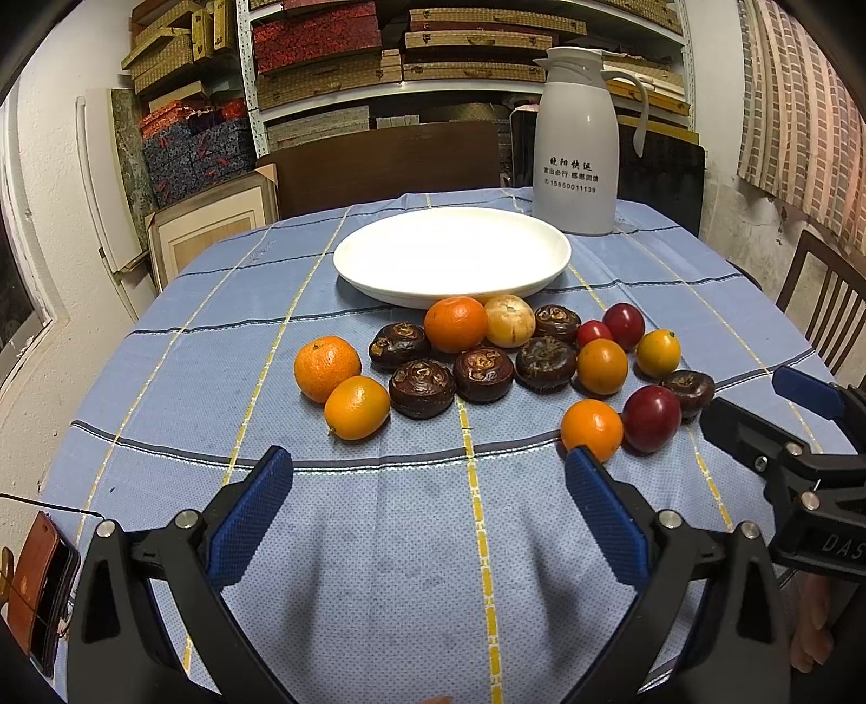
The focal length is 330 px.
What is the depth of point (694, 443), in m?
0.165
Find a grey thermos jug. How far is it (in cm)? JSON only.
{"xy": [576, 145], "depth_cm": 36.0}
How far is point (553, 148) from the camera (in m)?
0.382
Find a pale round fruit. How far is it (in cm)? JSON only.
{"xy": [509, 320], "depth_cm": 23.5}
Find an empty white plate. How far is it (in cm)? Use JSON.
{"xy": [452, 254], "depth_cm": 38.6}
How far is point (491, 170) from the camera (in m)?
1.093
